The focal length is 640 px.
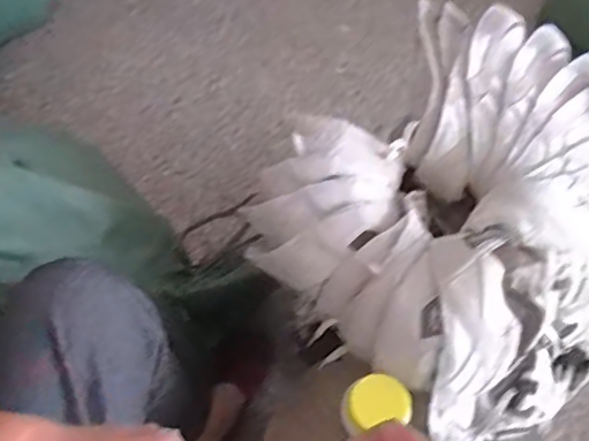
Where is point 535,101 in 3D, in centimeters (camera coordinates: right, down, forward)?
(27.0, -13.2, 70.6)

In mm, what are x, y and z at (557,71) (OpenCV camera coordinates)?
(304, -170, 728)

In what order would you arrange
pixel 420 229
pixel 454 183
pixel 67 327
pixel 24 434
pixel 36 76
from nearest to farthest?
pixel 24 434
pixel 67 327
pixel 420 229
pixel 454 183
pixel 36 76

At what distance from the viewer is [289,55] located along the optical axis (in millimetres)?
1398

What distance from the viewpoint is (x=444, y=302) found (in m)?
0.572

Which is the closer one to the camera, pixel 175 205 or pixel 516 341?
pixel 516 341

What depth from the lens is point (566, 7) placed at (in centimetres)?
126.0

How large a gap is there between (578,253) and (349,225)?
23.3 cm

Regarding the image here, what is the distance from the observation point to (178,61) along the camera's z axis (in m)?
1.369

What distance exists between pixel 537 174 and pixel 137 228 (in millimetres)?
481

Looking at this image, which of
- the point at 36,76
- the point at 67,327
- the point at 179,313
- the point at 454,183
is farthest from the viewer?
the point at 36,76

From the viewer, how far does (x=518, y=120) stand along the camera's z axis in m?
0.703

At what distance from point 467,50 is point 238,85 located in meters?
0.676

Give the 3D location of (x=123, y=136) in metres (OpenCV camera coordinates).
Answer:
(-0.320, -0.157, 1.266)

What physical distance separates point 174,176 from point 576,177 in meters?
0.761

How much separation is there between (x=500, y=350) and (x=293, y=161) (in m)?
0.297

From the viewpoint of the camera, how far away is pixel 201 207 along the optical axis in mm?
1174

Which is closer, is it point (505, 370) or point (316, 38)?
point (505, 370)

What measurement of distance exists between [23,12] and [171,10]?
0.971ft

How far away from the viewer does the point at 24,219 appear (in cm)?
74.0

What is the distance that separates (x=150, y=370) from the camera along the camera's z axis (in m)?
0.608

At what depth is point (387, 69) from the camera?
1.394 meters
